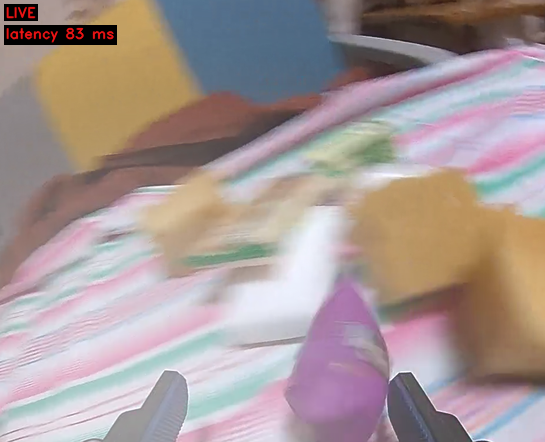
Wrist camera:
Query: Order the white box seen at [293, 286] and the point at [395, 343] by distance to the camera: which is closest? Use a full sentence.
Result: Measured from the camera, the closer of the white box seen at [293, 286] and the point at [395, 343] is the point at [395, 343].
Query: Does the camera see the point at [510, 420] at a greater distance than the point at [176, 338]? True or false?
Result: False
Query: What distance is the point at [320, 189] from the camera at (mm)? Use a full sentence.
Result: Relative to the camera, the point at [320, 189] sits at a depth of 239 millimetres.
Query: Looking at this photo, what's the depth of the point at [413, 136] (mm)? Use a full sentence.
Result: The point at [413, 136] lies at roughly 296 millimetres from the camera.
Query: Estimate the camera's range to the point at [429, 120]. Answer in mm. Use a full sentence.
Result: The estimated depth of the point at [429, 120] from the camera is 309 millimetres.
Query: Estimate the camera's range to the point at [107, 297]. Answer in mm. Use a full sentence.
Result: The camera's distance to the point at [107, 297] comes out to 280 millimetres.
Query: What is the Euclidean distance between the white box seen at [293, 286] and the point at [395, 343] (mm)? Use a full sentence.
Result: The real-world distance between the white box seen at [293, 286] and the point at [395, 343] is approximately 58 millimetres.
